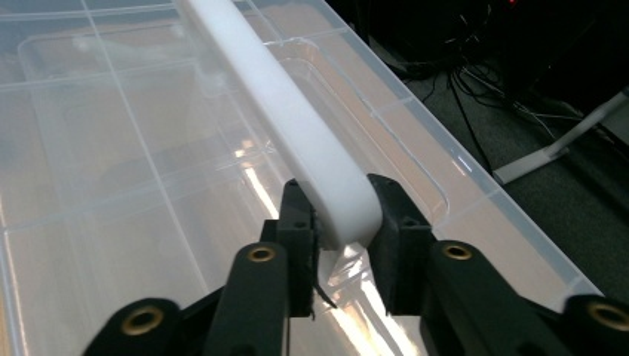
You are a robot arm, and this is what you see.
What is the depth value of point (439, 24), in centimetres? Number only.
141.5

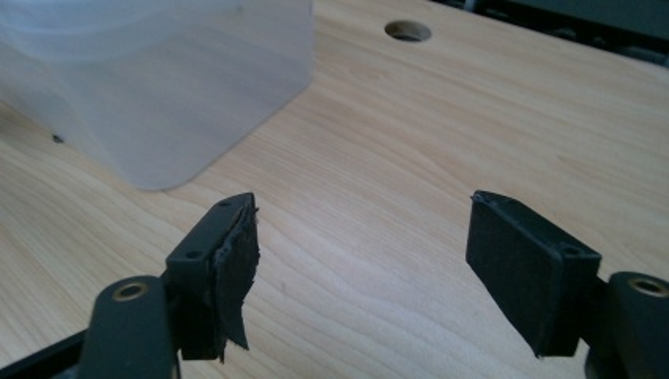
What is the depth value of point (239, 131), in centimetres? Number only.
23.7

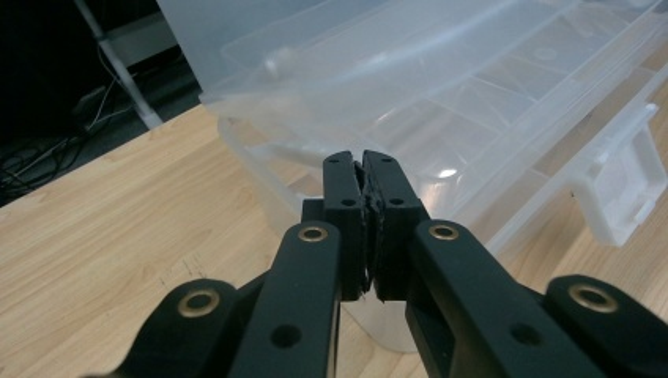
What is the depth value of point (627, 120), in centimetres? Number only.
18.9

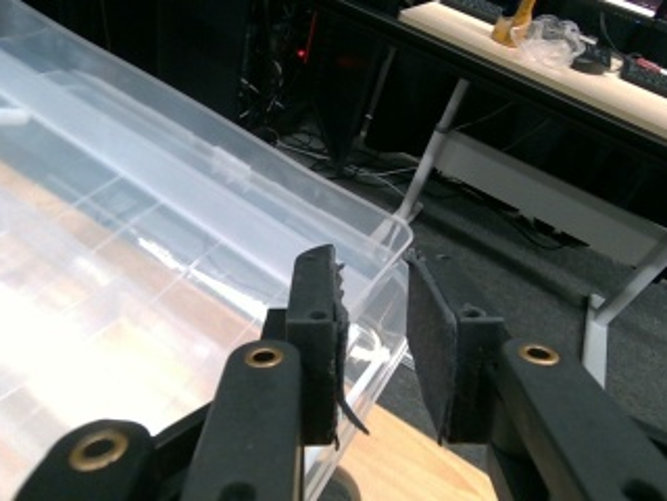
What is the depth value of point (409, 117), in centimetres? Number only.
181.2

